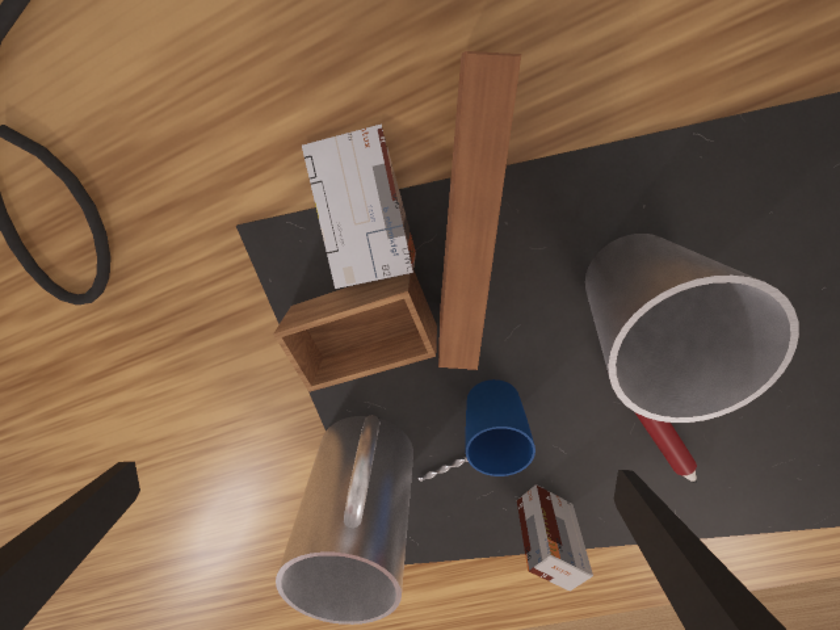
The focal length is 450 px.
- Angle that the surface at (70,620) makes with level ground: 0 deg
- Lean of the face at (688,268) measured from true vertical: 8 deg
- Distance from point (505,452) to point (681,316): 0.131 meters
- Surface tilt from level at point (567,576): 0 deg
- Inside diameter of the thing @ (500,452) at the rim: 0.038 meters
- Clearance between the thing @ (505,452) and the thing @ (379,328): 0.050 meters
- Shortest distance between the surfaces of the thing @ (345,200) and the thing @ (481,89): 0.016 meters
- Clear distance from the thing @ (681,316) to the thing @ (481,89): 0.054 meters
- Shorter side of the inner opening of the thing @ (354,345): 0.036 meters
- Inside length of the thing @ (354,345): 0.074 meters
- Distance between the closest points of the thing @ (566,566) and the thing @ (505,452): 0.069 meters
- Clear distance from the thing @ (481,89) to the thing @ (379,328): 0.005 meters
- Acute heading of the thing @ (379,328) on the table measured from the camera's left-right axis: 21 deg
